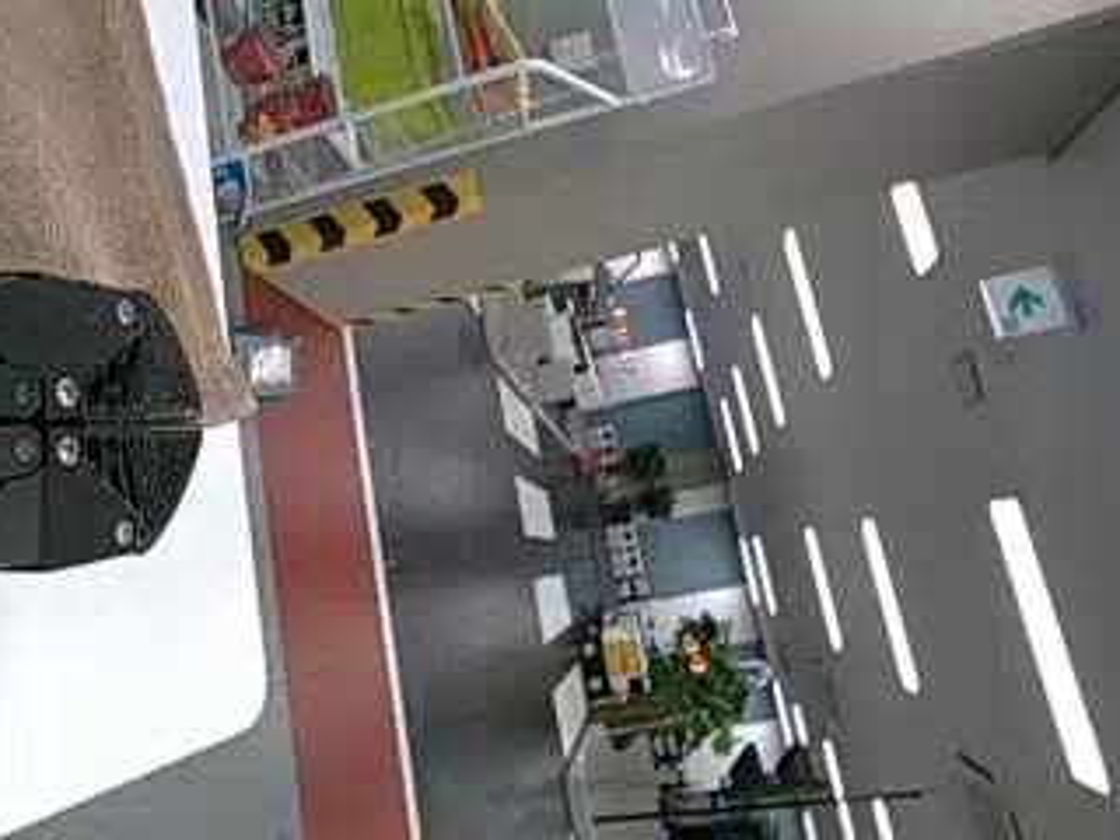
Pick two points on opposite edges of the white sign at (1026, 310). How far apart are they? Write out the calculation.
Actual span ~ 21.3 cm
Edges: (1018, 274), (1032, 332)
Apparent span = sqrt((1032 - 1018)**2 + (332 - 274)**2) = 60 px
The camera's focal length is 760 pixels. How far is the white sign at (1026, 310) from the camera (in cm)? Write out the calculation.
Distance = focal length * actual span / apparent span = 760 * 21.3 / 60 = 269.8 cm
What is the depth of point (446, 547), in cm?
412.5
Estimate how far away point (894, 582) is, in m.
5.516
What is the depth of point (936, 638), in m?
4.871
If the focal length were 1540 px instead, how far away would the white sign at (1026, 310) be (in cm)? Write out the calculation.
Distance = focal length * actual span / apparent span = 1540 * 21.3 / 60 = 546.7 cm
